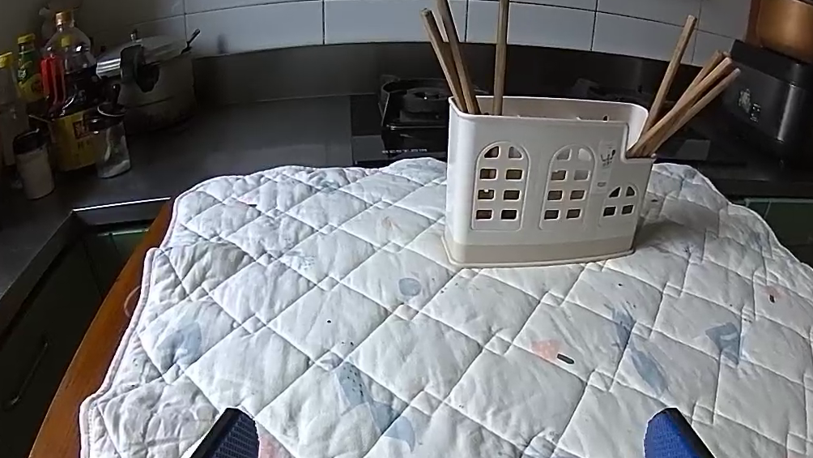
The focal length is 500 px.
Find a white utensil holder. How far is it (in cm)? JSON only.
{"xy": [542, 182], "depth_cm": 42.2}
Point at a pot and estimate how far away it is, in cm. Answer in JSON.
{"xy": [794, 25], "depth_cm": 79.2}
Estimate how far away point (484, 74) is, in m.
1.128
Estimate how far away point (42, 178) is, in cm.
61.4
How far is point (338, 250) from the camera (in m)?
0.473
